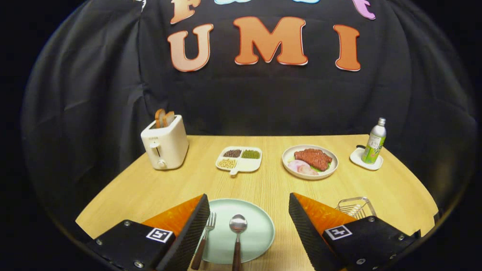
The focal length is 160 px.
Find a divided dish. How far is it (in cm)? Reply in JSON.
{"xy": [239, 160], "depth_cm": 54.1}
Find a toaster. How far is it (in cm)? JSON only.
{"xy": [165, 145], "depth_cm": 46.4}
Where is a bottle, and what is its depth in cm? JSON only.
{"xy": [375, 141], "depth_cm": 40.6}
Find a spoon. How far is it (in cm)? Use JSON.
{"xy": [237, 241], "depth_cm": 24.3}
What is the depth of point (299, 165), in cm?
49.2
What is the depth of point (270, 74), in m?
0.71
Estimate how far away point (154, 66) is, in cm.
76.7
